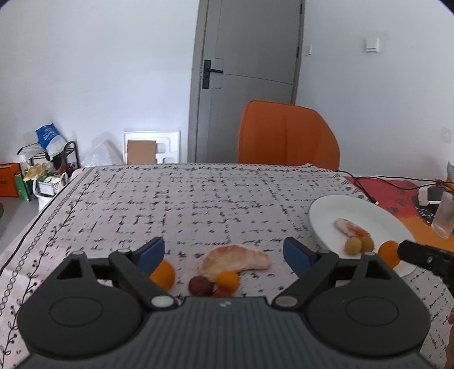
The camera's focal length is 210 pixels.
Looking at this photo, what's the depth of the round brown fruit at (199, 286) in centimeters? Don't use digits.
nineteen centimetres
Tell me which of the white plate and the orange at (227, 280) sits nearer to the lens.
the orange
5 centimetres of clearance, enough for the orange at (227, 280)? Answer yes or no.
yes
